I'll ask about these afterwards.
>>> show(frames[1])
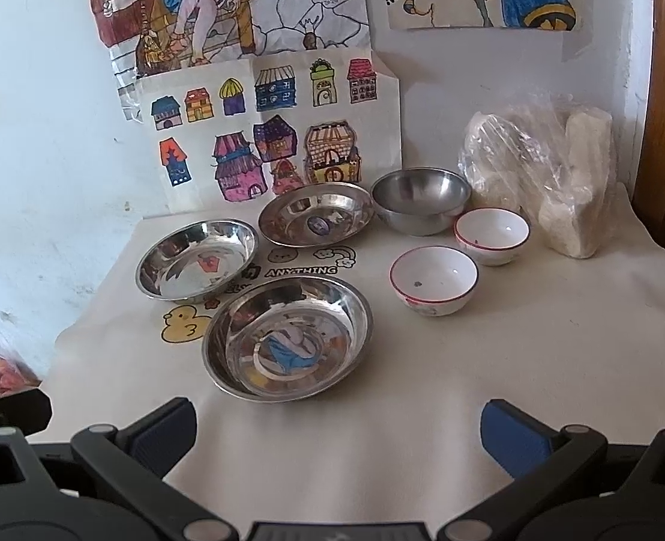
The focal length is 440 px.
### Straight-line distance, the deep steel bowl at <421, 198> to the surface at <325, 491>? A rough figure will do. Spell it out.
fifteen inches

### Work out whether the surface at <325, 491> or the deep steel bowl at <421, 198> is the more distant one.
the deep steel bowl at <421, 198>

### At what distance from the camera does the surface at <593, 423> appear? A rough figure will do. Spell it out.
thirteen inches

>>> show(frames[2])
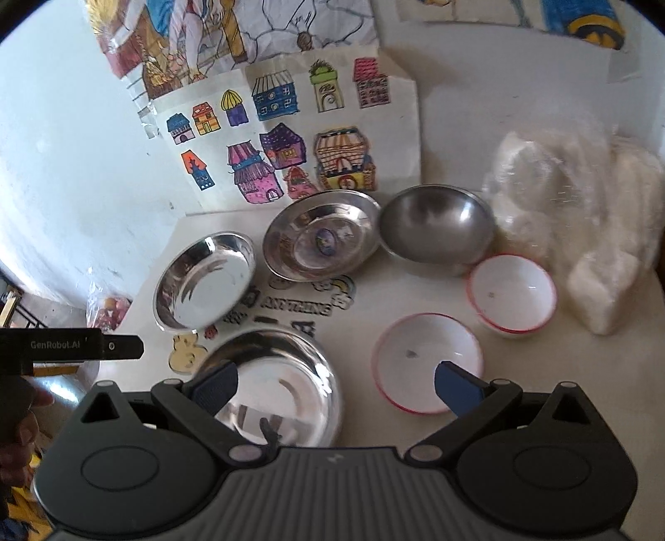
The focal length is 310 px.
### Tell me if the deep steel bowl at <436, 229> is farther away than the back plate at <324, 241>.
no

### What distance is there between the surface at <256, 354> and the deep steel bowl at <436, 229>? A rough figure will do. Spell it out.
ten inches

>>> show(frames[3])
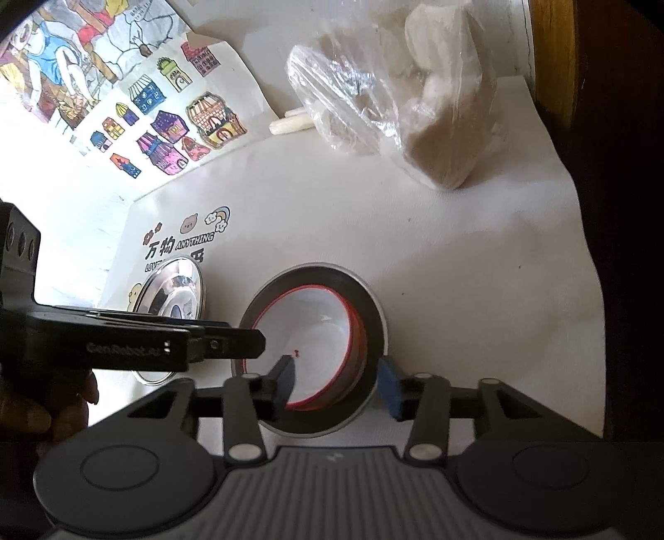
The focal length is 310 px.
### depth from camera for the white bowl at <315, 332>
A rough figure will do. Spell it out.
nine inches

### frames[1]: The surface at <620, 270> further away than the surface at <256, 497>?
yes

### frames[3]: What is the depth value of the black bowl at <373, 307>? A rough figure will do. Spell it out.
eight inches

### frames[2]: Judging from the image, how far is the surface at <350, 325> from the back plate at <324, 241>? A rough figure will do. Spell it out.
five inches

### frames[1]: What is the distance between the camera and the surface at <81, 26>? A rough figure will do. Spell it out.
twenty inches

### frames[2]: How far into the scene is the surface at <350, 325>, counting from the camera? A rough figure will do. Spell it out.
fourteen inches

